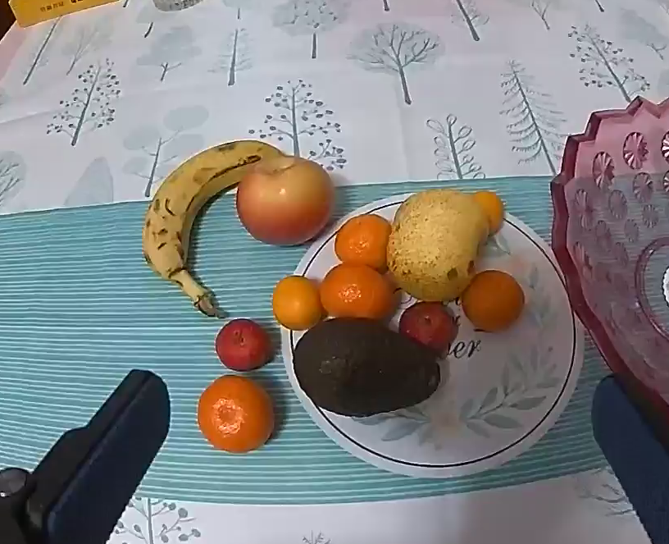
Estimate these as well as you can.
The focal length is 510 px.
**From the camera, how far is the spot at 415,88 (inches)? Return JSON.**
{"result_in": 17.0}

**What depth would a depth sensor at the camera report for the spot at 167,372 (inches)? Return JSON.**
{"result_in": 12.8}

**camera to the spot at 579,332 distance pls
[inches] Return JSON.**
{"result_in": 12.3}

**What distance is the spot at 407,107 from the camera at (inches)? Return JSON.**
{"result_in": 16.6}

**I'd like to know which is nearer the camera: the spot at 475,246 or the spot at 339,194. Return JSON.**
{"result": "spot at 475,246"}

